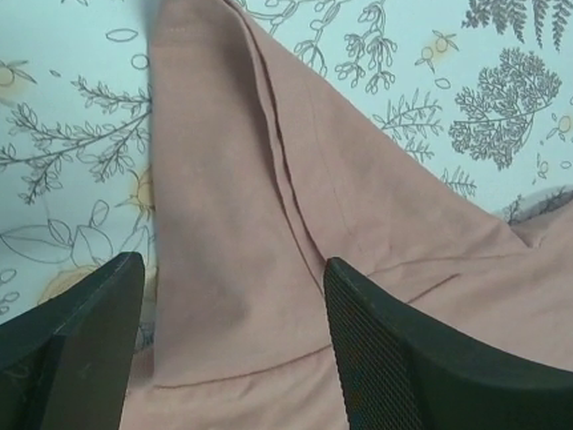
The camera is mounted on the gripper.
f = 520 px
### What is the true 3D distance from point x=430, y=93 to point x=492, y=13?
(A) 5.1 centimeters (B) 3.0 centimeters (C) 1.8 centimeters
A

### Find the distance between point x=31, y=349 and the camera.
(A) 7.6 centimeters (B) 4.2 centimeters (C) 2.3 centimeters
A

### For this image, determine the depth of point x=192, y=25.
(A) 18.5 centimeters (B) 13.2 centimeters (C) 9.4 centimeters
A

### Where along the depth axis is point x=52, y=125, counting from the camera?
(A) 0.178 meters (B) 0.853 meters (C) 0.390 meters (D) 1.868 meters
A

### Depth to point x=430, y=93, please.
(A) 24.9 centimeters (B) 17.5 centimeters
A

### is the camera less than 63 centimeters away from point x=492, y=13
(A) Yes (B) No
A

